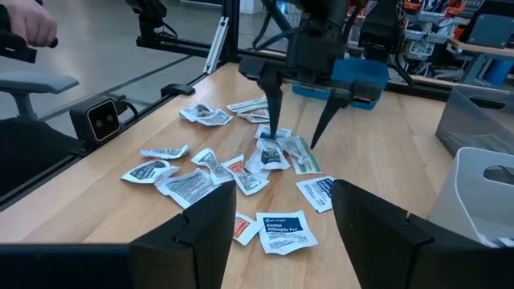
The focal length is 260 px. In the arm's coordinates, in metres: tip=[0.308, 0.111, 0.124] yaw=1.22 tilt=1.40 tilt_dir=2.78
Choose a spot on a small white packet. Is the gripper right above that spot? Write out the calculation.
Small white packet: pixel (286, 236)
Where the gripper would land: below the picture
Gap right in the picture ≈ 0.022 m
Gap up in the picture ≈ 0.082 m
Picture right, in the arm's axes = (cos(yaw), sin(yaw)) = (cos(1.22), sin(1.22)) = (0.344, 0.939)
Picture up, in the arm's axes = (-sin(yaw), cos(yaw)) = (-0.939, 0.344)
Move = gap right × picture right + gap up × picture up = 0.022 × (0.344, 0.939) + 0.082 × (-0.939, 0.344) = (-0.069, 0.049) m
Goal = tip + move = (0.308, 0.111) + (-0.069, 0.049) = (0.239, 0.160) m
Length of the move = √((-0.069)² + 0.049²) = 0.085 m
Lined up (within 0.02 m)? 0.085 ≥ 0.02, so no
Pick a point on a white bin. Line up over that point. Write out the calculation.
White bin: pixel (474, 207)
Where the gripper would land: below the picture
Gap right in the picture ≈ 0.229 m
Gap up in the picture ≈ 0.121 m
Picture right, in the arm's axes = (cos(yaw), sin(yaw)) = (cos(1.22), sin(1.22)) = (0.344, 0.939)
Picture up, in the arm's axes = (-sin(yaw), cos(yaw)) = (-0.939, 0.344)
Move = gap right × picture right + gap up × picture up = 0.229 × (0.344, 0.939) + 0.121 × (-0.939, 0.344) = (-0.035, 0.257) m
Goal = tip + move = (0.308, 0.111) + (-0.035, 0.257) = (0.273, 0.368) m
Length of the move = √((-0.035)² + 0.257²) = 0.259 m
Lined up already (within 0.02 m)? 0.259 ≥ 0.02, so no
